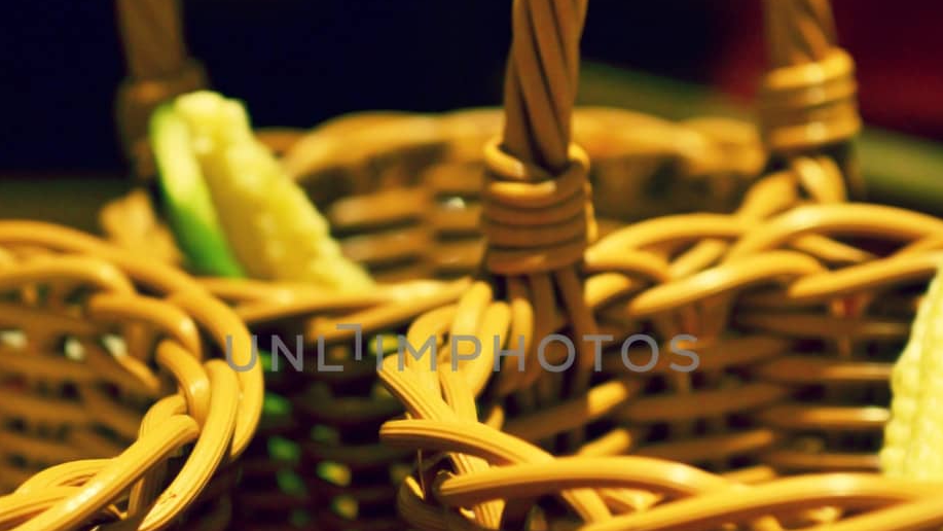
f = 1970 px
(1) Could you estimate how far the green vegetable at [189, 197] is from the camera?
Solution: 34.8 centimeters
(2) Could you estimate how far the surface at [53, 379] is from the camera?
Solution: 33.5 centimeters
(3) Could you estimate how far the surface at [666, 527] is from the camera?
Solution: 24.4 centimeters
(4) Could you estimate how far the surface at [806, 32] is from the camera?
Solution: 34.3 centimeters
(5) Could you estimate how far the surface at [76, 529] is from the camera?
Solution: 26.2 centimeters
